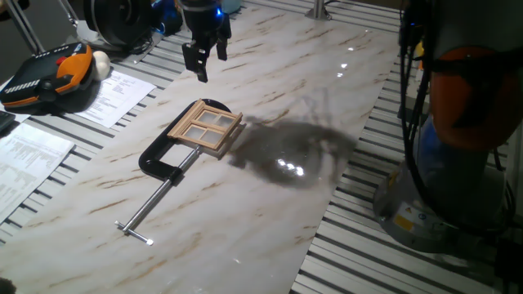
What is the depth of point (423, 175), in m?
0.68
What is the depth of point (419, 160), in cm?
68.8
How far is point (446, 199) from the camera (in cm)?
67.5
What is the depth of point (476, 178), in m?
0.66
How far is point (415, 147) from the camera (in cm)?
70.1
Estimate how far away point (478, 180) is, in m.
0.66
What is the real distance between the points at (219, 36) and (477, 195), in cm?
57.7
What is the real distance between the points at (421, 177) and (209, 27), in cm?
48.2
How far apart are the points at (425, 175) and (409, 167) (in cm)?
3.6
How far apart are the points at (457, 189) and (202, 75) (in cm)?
53.7
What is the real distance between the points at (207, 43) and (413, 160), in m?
0.46
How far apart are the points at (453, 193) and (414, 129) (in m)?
0.14
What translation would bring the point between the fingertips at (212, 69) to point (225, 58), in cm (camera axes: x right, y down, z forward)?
2.6, -2.7, 1.3
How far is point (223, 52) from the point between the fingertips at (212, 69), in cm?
4.4
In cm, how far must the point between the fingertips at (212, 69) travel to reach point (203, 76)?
5.0
